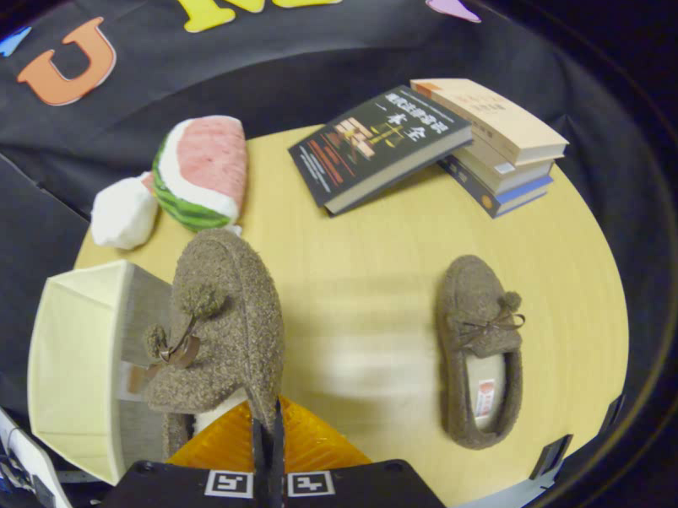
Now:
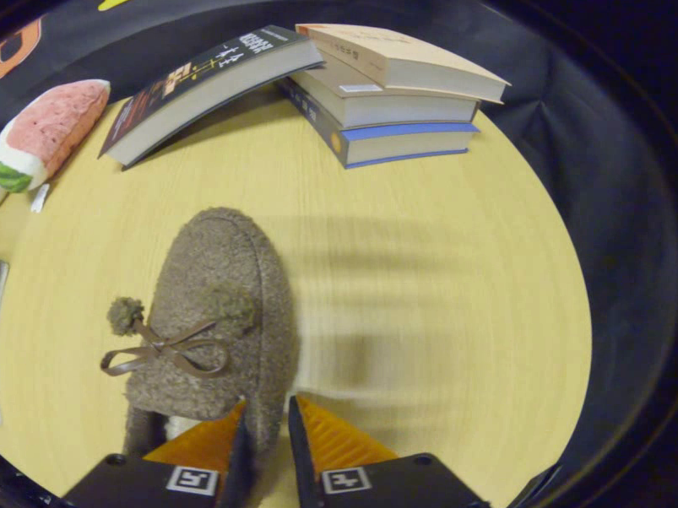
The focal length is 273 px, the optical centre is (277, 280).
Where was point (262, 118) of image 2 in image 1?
[424, 175]
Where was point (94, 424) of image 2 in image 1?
[385, 417]
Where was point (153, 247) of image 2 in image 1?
[406, 280]
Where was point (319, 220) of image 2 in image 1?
[494, 255]
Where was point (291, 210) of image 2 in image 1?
[479, 250]
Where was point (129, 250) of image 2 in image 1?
[386, 283]
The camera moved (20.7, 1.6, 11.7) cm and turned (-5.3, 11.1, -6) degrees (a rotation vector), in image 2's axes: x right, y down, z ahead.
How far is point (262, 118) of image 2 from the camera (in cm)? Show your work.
Match in image 1: (424, 175)
Lens distortion: too large to triangulate
Depth ≈ 27.5 cm
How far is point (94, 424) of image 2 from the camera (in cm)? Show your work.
Match in image 1: (385, 417)
Lens distortion: too large to triangulate
Depth ≈ 15.9 cm
